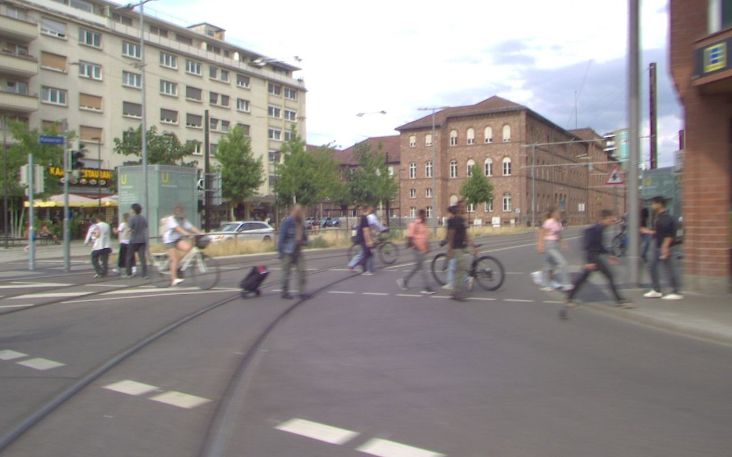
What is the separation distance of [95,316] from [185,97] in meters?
54.4

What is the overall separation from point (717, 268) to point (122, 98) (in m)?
52.8

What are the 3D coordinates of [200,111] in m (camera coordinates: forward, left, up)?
(60.87, 17.87, 12.13)

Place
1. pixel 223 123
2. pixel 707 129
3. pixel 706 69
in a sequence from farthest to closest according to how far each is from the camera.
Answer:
1. pixel 223 123
2. pixel 707 129
3. pixel 706 69

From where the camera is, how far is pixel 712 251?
34.8ft

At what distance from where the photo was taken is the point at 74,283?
13.5 metres

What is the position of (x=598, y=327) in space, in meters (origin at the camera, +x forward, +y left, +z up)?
(8.48, -3.41, -1.40)

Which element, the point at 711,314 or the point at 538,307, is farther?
the point at 538,307

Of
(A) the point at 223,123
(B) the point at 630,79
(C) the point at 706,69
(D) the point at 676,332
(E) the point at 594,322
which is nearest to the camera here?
(D) the point at 676,332

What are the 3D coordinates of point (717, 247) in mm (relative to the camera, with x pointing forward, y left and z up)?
(10561, -6428, -324)

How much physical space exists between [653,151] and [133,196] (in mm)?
37994

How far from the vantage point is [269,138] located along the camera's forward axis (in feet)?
230

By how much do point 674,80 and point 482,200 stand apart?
61244 mm

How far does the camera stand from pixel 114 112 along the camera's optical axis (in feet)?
171

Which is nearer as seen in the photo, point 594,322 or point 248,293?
point 594,322

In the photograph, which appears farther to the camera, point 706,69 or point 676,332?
point 706,69

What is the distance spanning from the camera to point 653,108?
44.6 meters

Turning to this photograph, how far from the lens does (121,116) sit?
5275cm

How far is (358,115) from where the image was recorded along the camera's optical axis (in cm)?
2076

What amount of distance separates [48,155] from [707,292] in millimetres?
33595

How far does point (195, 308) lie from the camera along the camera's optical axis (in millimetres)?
9733

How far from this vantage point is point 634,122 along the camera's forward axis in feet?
38.6

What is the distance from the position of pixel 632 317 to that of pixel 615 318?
1.24ft
